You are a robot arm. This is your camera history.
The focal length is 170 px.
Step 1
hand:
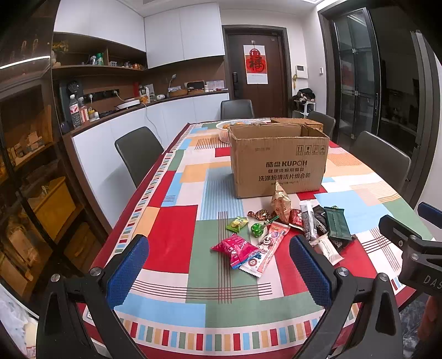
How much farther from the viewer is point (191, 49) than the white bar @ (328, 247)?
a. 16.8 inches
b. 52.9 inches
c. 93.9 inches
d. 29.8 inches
b
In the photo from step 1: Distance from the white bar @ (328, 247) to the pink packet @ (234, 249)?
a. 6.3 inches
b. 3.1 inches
a
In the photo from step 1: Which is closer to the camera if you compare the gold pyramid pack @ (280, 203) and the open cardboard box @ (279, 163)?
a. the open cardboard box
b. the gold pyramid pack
b
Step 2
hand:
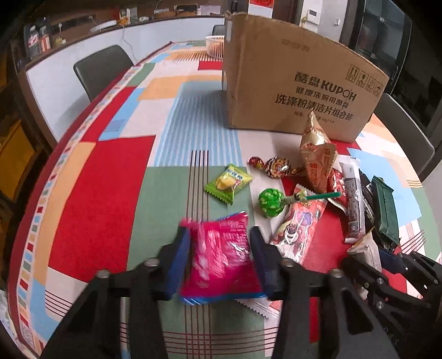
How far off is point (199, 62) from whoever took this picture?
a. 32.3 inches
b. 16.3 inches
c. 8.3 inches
b
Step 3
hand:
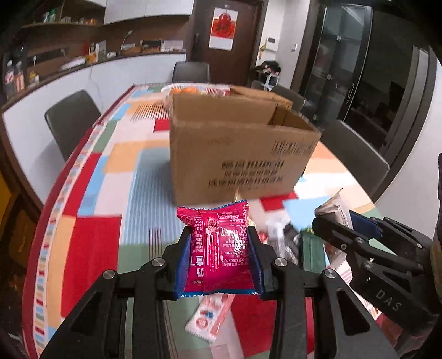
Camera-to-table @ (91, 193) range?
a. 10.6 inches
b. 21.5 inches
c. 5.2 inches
a
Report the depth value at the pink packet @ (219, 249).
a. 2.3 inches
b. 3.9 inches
b
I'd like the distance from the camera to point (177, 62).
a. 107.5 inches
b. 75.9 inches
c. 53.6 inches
c
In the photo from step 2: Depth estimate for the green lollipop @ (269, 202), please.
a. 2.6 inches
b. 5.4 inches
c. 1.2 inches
b
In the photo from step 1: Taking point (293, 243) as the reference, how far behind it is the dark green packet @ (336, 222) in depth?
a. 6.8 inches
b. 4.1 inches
a
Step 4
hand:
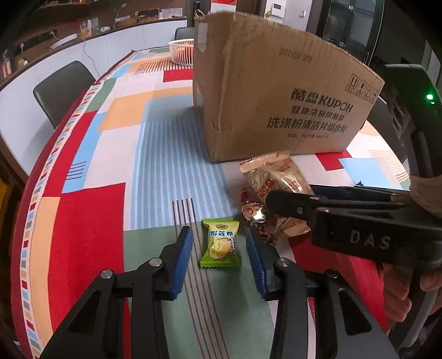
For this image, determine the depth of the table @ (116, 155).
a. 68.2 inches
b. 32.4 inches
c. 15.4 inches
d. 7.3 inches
d
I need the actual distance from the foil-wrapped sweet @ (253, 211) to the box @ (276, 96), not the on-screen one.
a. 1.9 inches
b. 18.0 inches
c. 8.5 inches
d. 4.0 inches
d
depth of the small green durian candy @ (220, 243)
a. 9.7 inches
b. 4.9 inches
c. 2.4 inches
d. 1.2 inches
b
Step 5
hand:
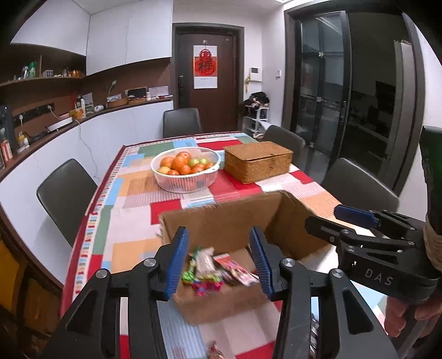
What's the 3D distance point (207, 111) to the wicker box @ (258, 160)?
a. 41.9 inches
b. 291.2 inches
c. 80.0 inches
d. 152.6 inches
c
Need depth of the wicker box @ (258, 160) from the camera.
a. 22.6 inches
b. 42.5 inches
a
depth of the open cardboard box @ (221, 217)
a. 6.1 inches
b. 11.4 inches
b
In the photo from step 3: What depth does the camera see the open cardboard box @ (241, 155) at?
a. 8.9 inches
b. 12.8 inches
a
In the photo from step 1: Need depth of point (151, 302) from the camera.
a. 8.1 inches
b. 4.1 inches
a
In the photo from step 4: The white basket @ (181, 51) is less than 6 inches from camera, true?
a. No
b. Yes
a
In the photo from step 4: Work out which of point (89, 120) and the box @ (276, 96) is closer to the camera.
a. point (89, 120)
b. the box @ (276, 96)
b
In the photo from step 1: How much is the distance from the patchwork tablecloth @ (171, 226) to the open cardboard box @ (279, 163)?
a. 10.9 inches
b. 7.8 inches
a
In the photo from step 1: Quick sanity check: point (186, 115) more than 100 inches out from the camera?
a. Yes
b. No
b
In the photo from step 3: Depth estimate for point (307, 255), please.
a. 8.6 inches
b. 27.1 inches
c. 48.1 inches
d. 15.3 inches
a
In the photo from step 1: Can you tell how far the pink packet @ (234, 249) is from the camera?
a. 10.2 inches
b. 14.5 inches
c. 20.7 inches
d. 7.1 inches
a
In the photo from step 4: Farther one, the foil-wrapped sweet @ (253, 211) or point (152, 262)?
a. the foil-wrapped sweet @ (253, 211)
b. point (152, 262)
a
